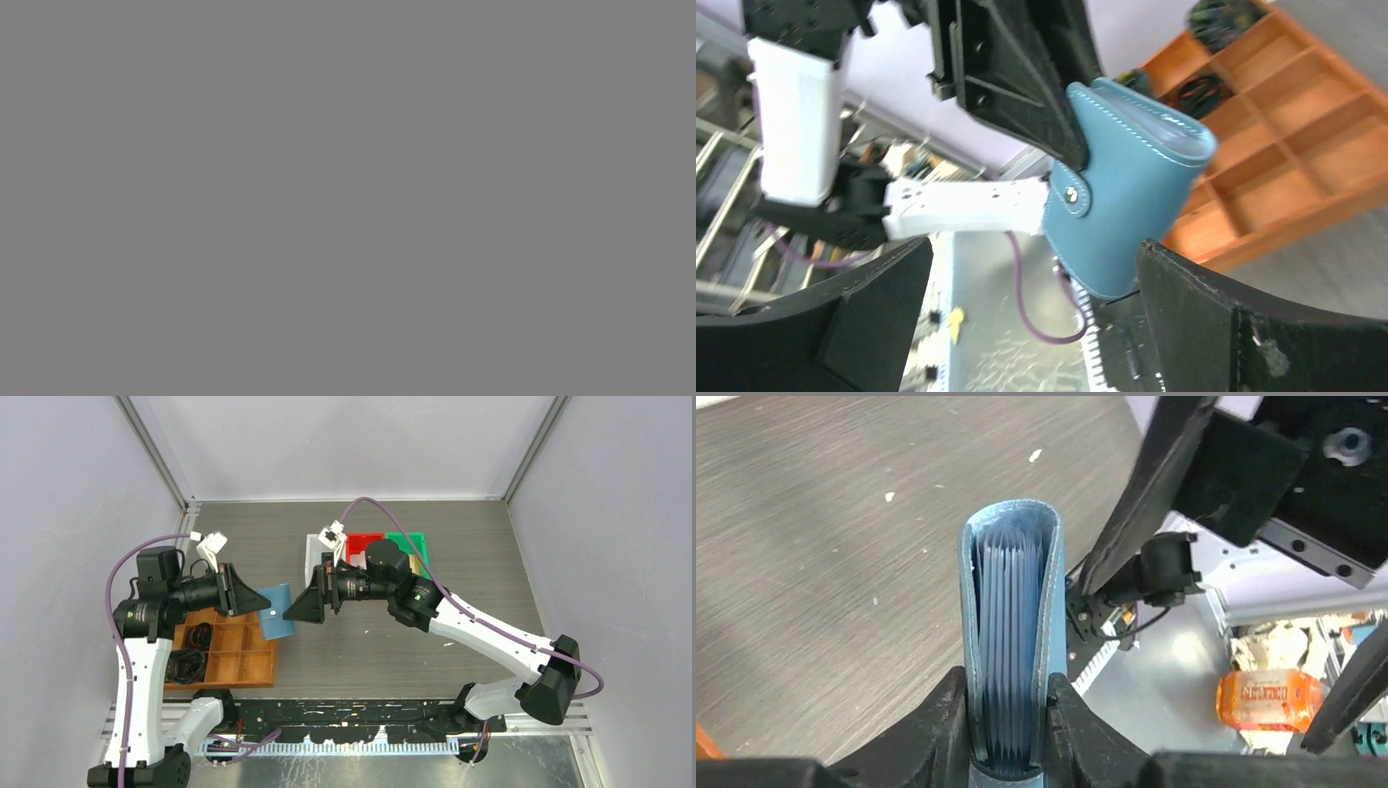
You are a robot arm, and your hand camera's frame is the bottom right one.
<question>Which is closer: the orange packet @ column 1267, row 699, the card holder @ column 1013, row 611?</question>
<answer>The closer one is the card holder.</answer>
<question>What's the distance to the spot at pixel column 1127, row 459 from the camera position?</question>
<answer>The depth is 81 cm.</answer>
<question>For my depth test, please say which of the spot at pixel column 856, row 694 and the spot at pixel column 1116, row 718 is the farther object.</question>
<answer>The spot at pixel column 1116, row 718 is further.</answer>
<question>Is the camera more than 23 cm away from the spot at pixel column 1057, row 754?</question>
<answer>no</answer>
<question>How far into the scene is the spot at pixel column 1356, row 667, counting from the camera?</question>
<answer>Depth: 17 cm.</answer>
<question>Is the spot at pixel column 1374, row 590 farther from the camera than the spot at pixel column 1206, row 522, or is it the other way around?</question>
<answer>The spot at pixel column 1374, row 590 is further.</answer>
